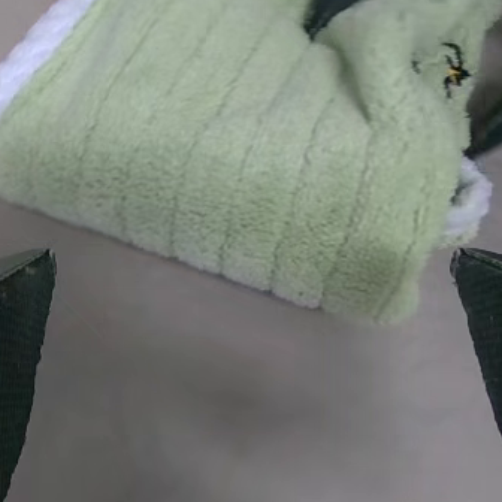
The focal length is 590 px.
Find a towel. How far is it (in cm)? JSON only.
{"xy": [171, 115], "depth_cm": 14.0}
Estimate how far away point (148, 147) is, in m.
0.138
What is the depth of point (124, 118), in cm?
13.9
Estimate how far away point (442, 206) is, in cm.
13.4
